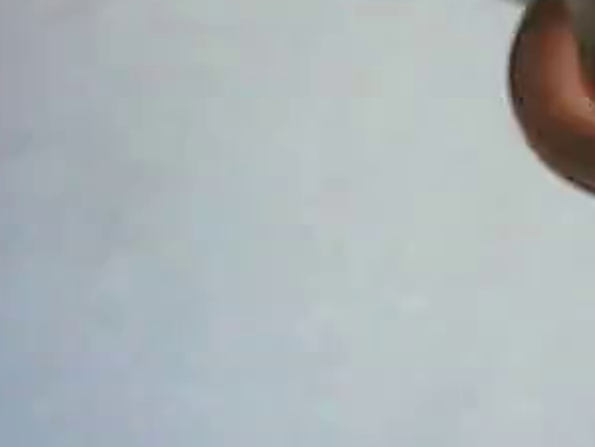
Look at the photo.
**Question:** Pixel column 225, row 134 and the white sheet seen at column 147, row 340: distance?
**Answer:** About 6.7 centimetres, straight-line.

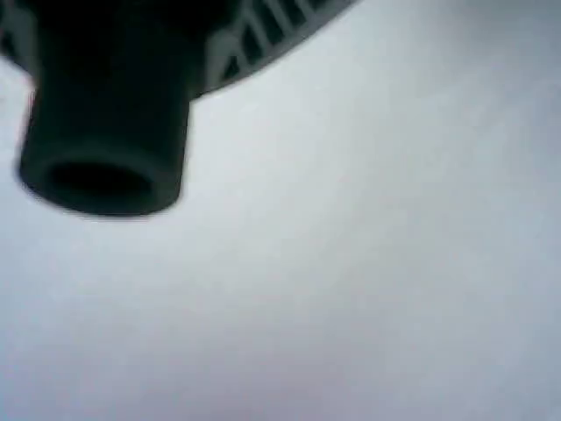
**Question:** Pixel column 28, row 303 and pixel column 337, row 351: distance?
**Answer:** About 19.4 centimetres, straight-line.

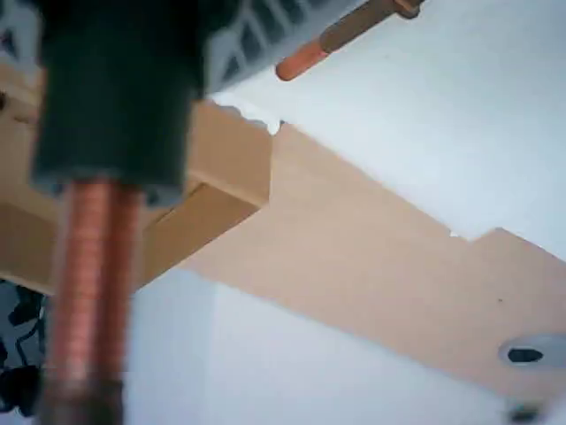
**Question:** Pixel column 259, row 17 and pixel column 273, row 31: distance?
**Answer:** About 0.4 centimetres, straight-line.

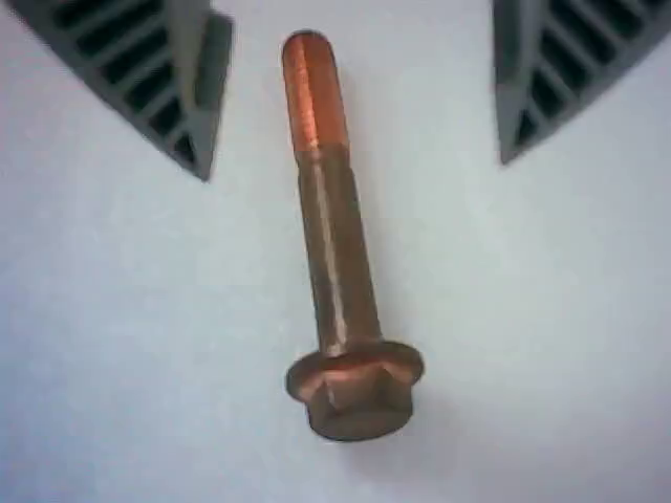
**Question:** Pixel column 39, row 130 and pixel column 45, row 137: distance?
**Answer:** About 0.3 centimetres, straight-line.

